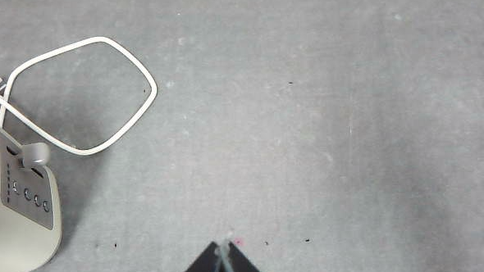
<question>if the hand moves 40 cm straight ahead, does it still fall short of the toaster @ [9, 197]
Return a boolean.</question>
<answer>False</answer>
<question>The gripper needs to line up with the toaster @ [9, 197]; what side-to-side move does that take, in centimetres?</question>
<answer>Left by 21.4 cm</answer>
